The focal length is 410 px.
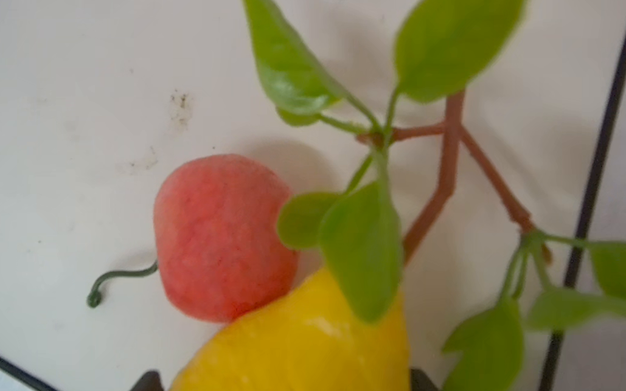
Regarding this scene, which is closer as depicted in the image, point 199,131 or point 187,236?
point 187,236

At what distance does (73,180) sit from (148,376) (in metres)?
0.080

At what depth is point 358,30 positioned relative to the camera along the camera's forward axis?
0.443 ft

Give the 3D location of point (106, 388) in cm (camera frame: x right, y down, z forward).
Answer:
(-6.6, 5.7, 13.1)

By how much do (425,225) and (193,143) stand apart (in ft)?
0.258

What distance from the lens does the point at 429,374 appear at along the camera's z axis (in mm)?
121

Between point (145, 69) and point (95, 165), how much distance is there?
0.037 meters

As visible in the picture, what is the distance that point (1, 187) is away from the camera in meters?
0.141

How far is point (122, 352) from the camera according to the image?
0.428 ft

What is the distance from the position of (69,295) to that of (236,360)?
0.090m

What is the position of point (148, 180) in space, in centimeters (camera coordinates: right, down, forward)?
(-5.6, -0.5, 13.6)

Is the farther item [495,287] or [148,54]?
[148,54]

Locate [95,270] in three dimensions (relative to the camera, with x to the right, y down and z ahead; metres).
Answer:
(-0.073, 0.023, 0.134)

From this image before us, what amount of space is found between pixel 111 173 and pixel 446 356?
4.69 inches

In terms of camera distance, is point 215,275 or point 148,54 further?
point 148,54

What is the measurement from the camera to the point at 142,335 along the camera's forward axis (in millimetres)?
130

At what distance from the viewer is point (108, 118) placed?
5.52 inches

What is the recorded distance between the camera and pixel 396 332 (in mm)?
79

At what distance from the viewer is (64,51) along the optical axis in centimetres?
14.6

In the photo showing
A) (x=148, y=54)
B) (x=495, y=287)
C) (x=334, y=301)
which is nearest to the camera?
(x=334, y=301)

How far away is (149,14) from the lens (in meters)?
0.144

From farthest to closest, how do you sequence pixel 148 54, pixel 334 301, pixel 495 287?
pixel 148 54 → pixel 495 287 → pixel 334 301

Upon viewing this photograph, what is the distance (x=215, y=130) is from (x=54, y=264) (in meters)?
0.070
